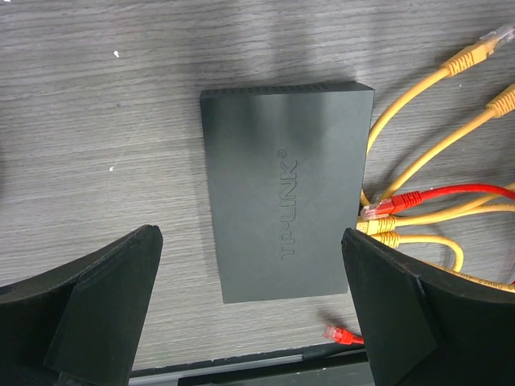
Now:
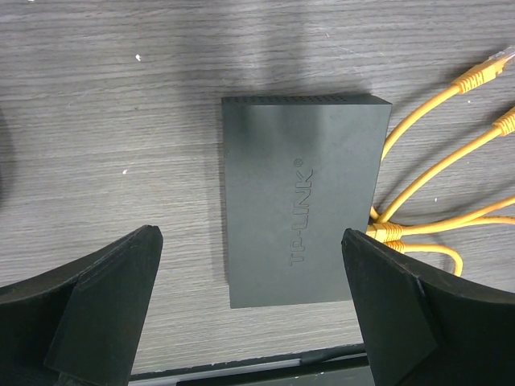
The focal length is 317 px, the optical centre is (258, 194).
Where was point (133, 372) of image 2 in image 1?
[134, 369]
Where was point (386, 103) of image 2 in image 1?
[369, 89]
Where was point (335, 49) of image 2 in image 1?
[316, 36]
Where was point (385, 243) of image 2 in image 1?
[379, 234]
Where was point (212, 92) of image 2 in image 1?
[193, 86]
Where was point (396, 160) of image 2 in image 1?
[387, 149]
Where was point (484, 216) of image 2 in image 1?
[484, 205]
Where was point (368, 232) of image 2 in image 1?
[359, 223]
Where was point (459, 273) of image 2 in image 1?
[460, 265]
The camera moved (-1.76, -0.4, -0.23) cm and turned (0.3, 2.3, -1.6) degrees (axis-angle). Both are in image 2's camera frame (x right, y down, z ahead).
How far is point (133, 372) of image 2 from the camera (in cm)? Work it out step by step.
Same point in image 1: (134, 369)
Lens distortion: small
Without the rotation = (134, 369) rotated by (-0.3, -2.3, 1.6) degrees = (114, 370)
Disparity in x = 114 - 133 = -19 px
Pixels from centre = 114 - 258 = -144 px
Depth = (focal length * move right - pixels from centre * move ahead) / disparity = (317 * (-1.76) - (-144) * (-0.23)) / (-19) = (-557.92 - 33.12) / (-19) = -591.04 / (-19) = 31.1 cm
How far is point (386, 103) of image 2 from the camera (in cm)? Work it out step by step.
Same point in image 1: (369, 89)
Lens distortion: small
Without the rotation = (369, 89) rotated by (-0.3, -2.3, 1.6) degrees = (358, 95)
Disparity in x = 358 - 386 = -28 px
Pixels from centre = 358 - 258 = 100 px
Depth = (focal length * move right - pixels from centre * move ahead) / disparity = (317 * (-1.76) - 100 * (-0.23)) / (-28) = (-557.92 - (-23)) / (-28) = -534.92 / (-28) = 19.1 cm
